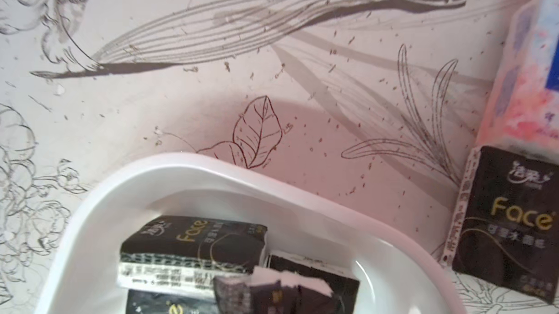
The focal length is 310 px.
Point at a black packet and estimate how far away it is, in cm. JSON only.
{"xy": [517, 199], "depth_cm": 15.1}
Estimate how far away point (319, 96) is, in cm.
18.7
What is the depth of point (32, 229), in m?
0.195
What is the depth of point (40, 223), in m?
0.195
